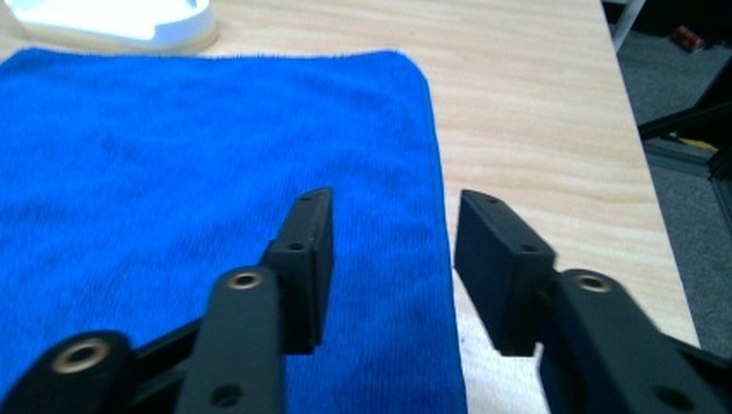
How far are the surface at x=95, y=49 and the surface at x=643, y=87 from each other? 68.9 inches
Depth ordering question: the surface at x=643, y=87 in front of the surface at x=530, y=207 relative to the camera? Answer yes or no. no
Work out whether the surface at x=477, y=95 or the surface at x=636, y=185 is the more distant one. the surface at x=477, y=95
